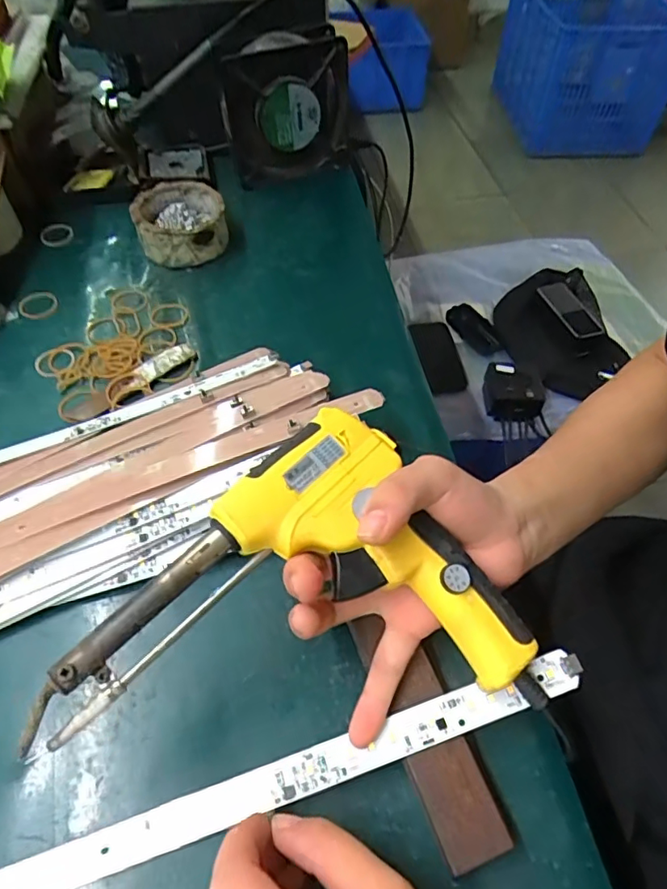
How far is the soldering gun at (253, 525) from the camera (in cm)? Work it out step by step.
Endpoints: (29, 714), (536, 641)
True span ≈ 23.3 cm
Span in the image = √((536 − 29)² + (714 − 641)²) = 512 px
Focal length ≈ 540 px
Depth = focal length × true span ÷ span in the image = 540 × 23.3 ÷ 512 = 24.6 cm
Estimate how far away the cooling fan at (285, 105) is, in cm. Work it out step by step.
Endpoints: (284, 31), (284, 181)
True span ≈ 14.7 cm
Span in the image = 181 − 31 = 150 px
Depth = focal length × true span ÷ span in the image = 540 × 14.7 ÷ 150 = 52.9 cm
